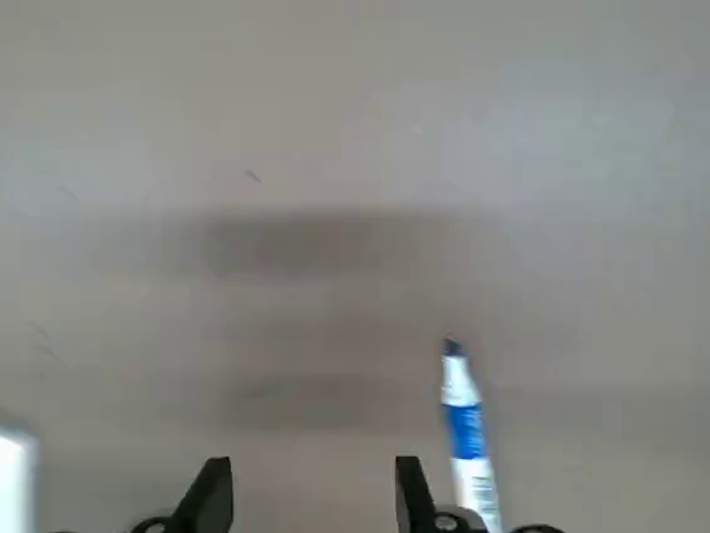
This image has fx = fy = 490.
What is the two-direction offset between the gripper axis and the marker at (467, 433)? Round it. It's 7 centimeters to the right and 2 centimeters down.
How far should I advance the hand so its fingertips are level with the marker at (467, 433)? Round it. About 9 centimeters.
